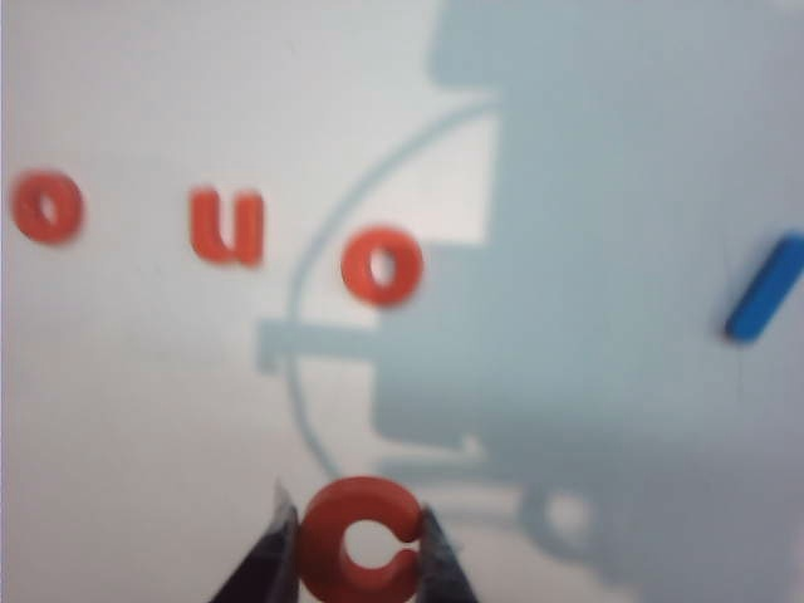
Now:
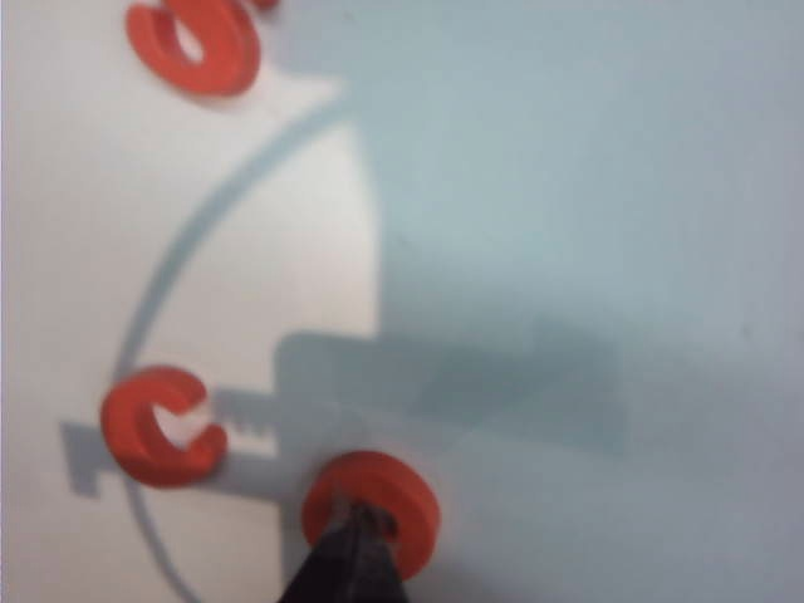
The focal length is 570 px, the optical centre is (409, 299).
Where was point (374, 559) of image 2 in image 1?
on the gripper
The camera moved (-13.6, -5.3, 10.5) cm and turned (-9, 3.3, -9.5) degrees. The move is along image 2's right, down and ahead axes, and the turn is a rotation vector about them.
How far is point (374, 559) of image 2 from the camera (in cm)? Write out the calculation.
In image 1: it moves with the camera, so can't triangulate
Estimated depth ≈ 8.2 cm
